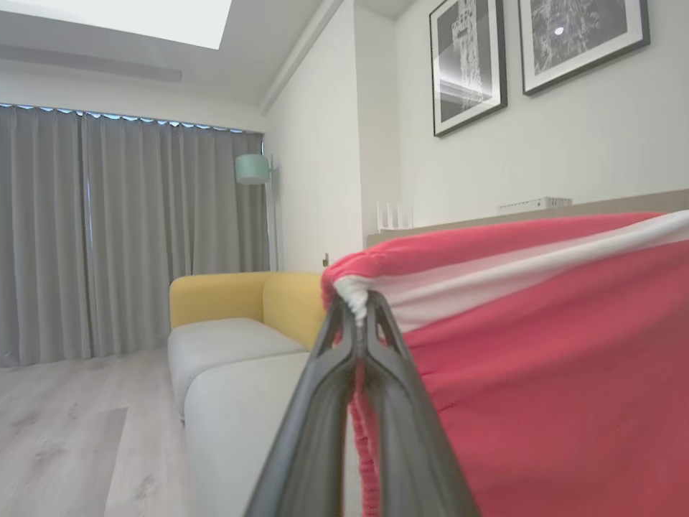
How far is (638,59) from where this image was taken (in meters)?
1.016

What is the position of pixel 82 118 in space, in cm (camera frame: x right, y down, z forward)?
(-220.8, -118.1, 301.7)

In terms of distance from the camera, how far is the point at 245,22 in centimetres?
245.7

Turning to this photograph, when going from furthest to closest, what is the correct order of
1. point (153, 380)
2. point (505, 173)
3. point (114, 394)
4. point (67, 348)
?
1. point (67, 348)
2. point (153, 380)
3. point (114, 394)
4. point (505, 173)

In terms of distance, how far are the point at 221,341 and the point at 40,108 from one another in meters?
2.689

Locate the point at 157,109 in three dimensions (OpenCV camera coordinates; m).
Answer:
(-1.689, -1.348, 3.256)

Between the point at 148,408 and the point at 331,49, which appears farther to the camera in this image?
the point at 331,49

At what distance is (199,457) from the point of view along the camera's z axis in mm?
872

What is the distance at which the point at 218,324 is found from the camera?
2247 mm

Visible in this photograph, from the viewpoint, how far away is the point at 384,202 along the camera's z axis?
199.5 centimetres

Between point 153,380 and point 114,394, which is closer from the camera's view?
point 114,394

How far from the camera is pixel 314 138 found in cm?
251.6

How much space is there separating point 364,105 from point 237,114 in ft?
6.828

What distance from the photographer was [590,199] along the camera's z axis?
1156 mm

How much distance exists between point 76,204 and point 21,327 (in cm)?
106.6

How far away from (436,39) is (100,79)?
2892 millimetres

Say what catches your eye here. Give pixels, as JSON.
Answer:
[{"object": "garment", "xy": [578, 359]}, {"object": "yellow-backed sofa", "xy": [235, 344]}]

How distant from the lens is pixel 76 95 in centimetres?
297.1
